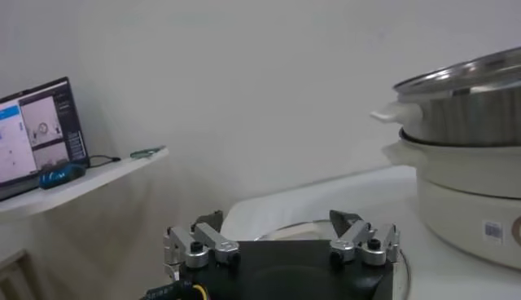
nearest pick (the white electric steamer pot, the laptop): white electric steamer pot
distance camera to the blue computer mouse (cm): 49.6
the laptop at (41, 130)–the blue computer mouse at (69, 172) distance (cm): 35.2
